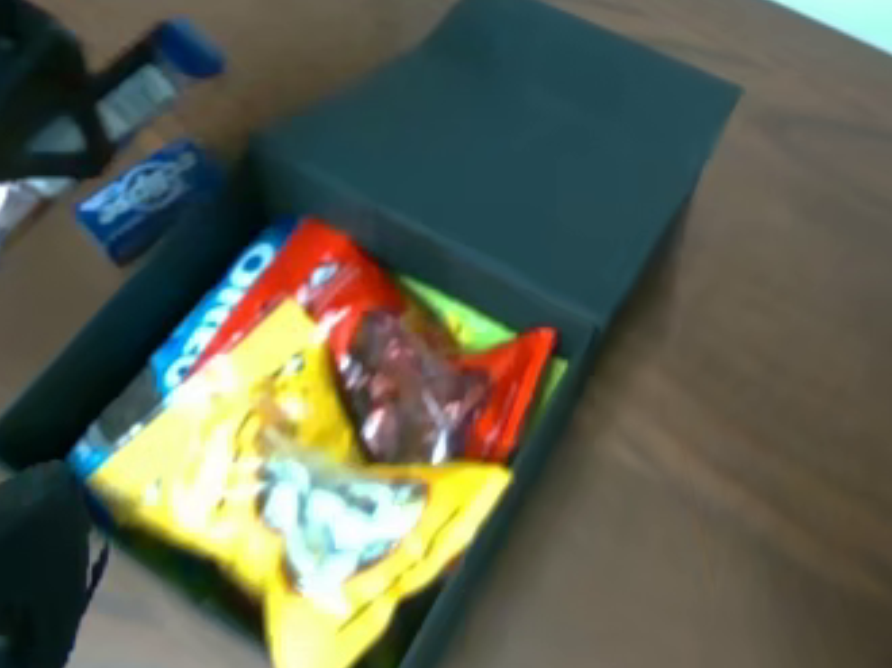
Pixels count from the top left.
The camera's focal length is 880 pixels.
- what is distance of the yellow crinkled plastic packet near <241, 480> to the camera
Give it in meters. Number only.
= 0.356
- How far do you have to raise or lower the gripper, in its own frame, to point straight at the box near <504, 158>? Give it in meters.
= down by 0.108
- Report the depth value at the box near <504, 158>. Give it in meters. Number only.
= 0.494
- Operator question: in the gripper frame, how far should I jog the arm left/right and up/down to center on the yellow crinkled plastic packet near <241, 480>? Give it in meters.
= left by 0.107 and down by 0.177
